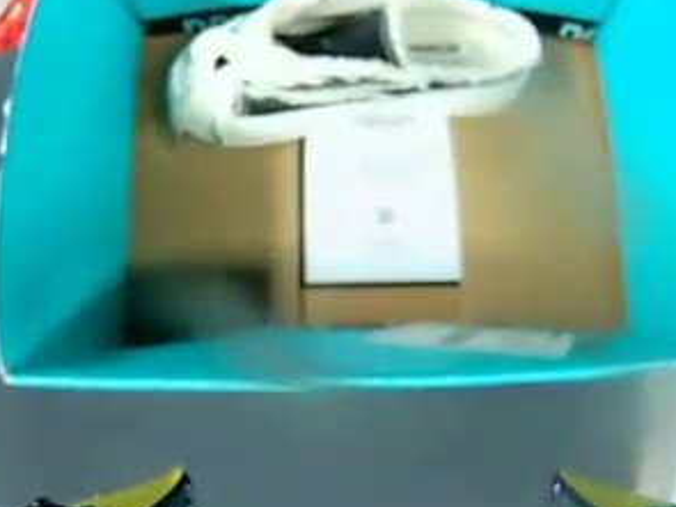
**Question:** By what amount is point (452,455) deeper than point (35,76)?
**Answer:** Approximately 3.9 inches.

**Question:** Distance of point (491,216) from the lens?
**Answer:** Approximately 13.6 inches.

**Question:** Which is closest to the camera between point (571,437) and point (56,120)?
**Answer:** Point (56,120).

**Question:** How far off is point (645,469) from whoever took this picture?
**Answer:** Approximately 12.6 inches.

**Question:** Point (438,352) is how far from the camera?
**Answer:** Approximately 9.3 inches.

